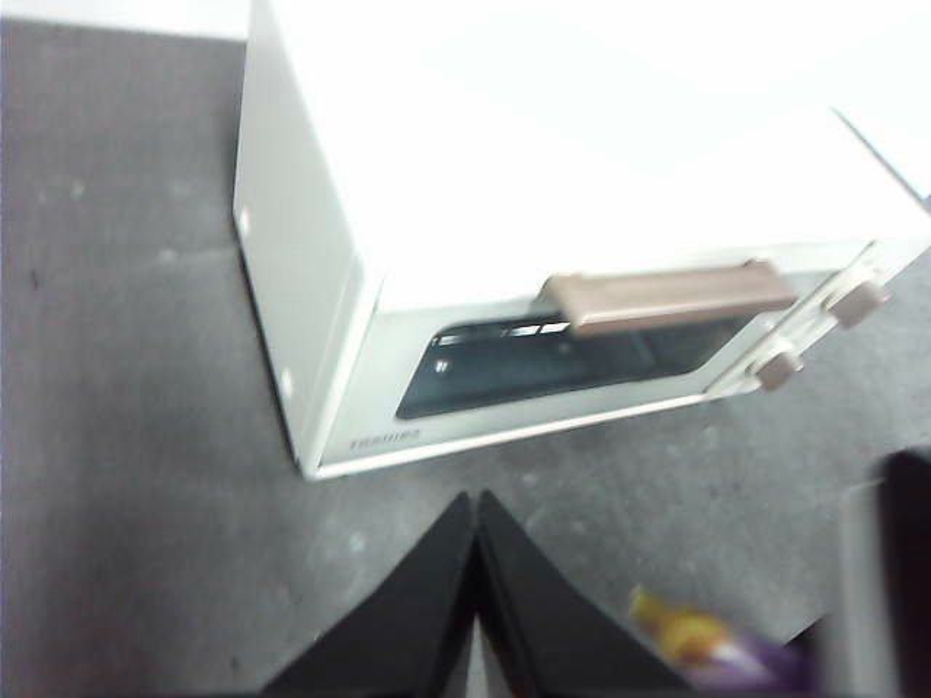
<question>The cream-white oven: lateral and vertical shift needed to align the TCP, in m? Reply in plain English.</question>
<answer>Before approaching the cream-white oven, the arm must first move 0.008 m right and 0.019 m up.</answer>
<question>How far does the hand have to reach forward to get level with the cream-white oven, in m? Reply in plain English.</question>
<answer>The approach depth from the fingertips to the cream-white oven is about 0.144 m.</answer>
